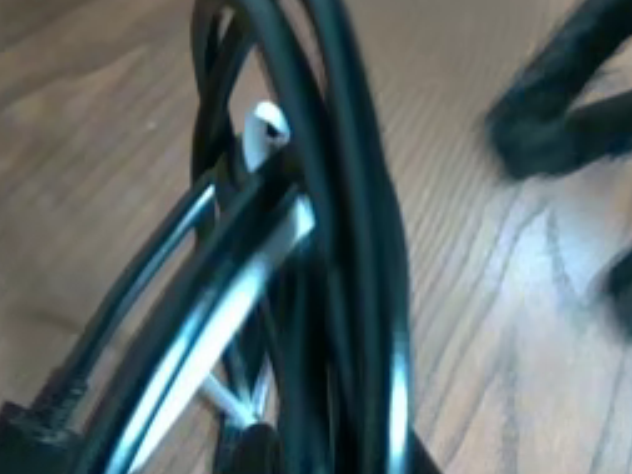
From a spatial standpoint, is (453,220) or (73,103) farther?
(453,220)

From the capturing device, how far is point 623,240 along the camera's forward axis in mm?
422

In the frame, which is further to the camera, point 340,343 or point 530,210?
point 530,210

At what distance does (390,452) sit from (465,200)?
0.284 m

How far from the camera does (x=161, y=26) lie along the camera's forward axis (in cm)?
27.7

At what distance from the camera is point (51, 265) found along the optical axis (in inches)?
8.76

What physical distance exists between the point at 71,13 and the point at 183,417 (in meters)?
0.131

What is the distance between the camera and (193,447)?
0.230 metres

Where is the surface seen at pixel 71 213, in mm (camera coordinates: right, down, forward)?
(-69, -7, 231)

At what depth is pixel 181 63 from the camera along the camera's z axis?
0.908ft

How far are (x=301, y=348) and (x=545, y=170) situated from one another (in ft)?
0.314

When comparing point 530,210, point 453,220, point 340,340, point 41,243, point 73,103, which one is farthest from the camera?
point 530,210

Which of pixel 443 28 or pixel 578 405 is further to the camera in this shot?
pixel 443 28

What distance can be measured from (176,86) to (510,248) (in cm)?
16.8

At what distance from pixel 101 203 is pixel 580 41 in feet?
0.487

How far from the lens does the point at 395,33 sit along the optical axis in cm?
36.1

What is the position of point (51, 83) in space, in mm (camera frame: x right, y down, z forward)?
(-79, -46, 242)

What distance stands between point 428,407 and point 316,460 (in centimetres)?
22.6

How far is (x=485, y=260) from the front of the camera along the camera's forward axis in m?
0.343

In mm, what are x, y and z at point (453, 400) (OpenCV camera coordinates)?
(50, 59, 300)

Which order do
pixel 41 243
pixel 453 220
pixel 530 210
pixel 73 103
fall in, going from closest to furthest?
pixel 41 243, pixel 73 103, pixel 453 220, pixel 530 210

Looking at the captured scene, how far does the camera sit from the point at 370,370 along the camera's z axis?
7.2cm

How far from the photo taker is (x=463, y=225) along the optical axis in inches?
13.44
